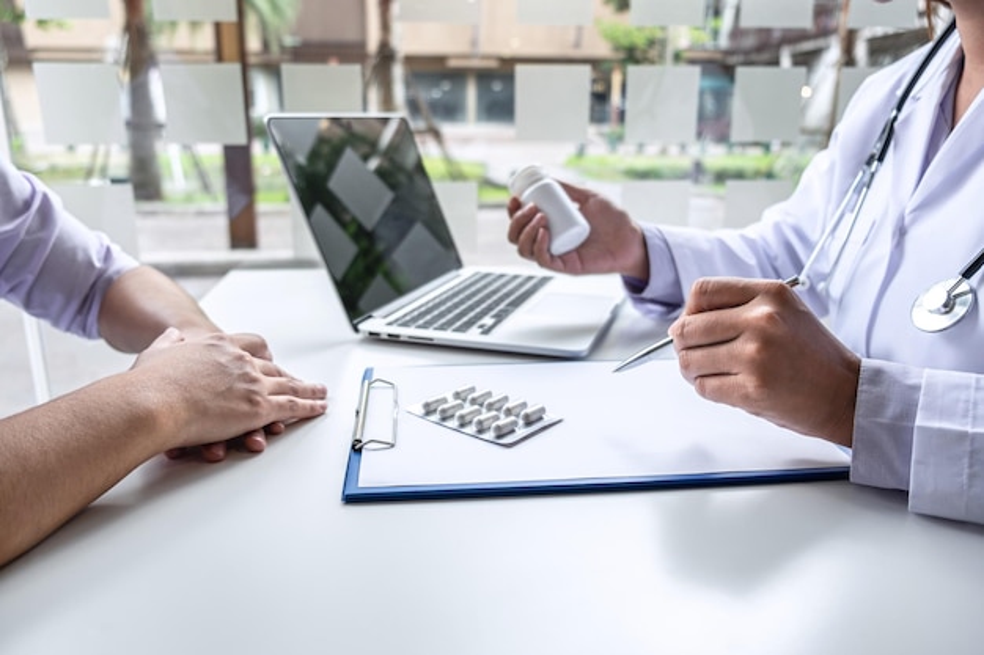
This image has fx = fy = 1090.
**Camera distance of the blue clipboard @ x=554, y=484? Spell it out.**
Fifty-nine centimetres

**How much length does the laptop have? Spell it out.**
Thirty-three centimetres

**What's the end-to-end length of the blue clipboard @ x=554, y=484? Spell it out.**
Twenty-seven centimetres

**Is the laptop or the clipboard @ x=579, y=445 the nearer one?**
The clipboard

